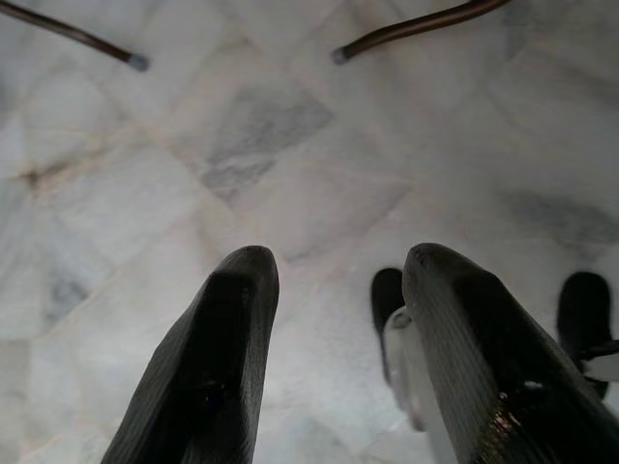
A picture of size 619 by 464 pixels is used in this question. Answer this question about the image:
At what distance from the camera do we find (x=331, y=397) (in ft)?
2.191

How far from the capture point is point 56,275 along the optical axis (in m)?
0.769

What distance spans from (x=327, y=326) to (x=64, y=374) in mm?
518

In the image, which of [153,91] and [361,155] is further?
[153,91]

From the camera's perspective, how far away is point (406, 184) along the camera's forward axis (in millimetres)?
675

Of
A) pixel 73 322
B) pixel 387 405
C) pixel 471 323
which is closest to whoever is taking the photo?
pixel 471 323

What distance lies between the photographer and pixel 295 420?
26.58 inches

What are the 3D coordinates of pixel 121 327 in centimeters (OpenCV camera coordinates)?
(-35.6, 17.8, 73.5)

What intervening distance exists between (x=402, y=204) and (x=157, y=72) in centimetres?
55.3

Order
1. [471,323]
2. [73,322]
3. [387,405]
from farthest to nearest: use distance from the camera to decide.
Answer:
[73,322] > [387,405] > [471,323]

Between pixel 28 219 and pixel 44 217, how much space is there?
38mm

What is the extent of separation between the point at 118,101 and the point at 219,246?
0.378m

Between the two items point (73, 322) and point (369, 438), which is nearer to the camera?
point (369, 438)

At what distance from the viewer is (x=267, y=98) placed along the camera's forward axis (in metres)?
0.725

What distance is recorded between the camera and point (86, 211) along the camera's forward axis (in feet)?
2.548

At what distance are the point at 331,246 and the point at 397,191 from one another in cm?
14.7

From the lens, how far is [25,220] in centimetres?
79.9

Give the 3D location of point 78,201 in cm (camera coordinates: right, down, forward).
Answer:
(-46.5, -6.1, 78.4)

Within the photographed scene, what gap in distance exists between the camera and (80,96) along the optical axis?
2.666 ft

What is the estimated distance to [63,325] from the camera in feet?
2.482

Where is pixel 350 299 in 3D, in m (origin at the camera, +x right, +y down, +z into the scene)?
(0.066, 0.114, 0.672)

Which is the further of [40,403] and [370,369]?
[40,403]

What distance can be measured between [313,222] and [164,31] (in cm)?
51.1
